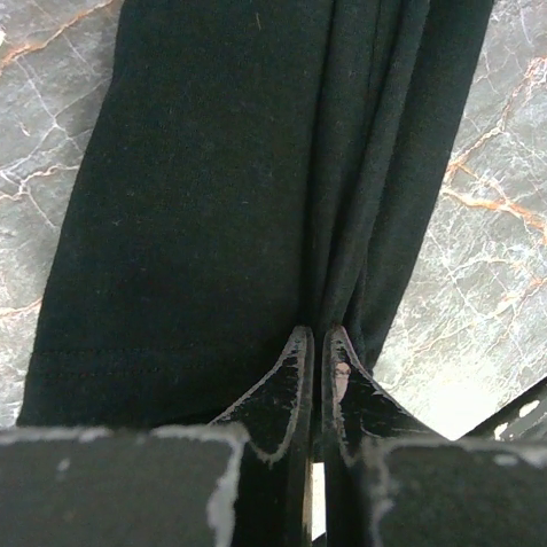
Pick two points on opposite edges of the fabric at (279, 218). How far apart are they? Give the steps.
Physical span ≈ 10.2 cm
Opposite edges: (81, 164), (415, 256)
Apparent span = √((415 − 81)² + (256 − 164)²) = 346 px
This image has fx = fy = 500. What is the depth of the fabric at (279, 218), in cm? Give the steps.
Depth = focal length × physical span ÷ apparent span = 500 × 10.2 ÷ 346 = 14.7 cm
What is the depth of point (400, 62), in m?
0.152
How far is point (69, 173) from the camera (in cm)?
12.1
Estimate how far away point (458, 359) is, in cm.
18.6
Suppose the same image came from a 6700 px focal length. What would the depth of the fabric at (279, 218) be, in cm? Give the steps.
Depth = focal length × physical span ÷ apparent span = 6700 × 10.2 ÷ 346 = 197.5 cm
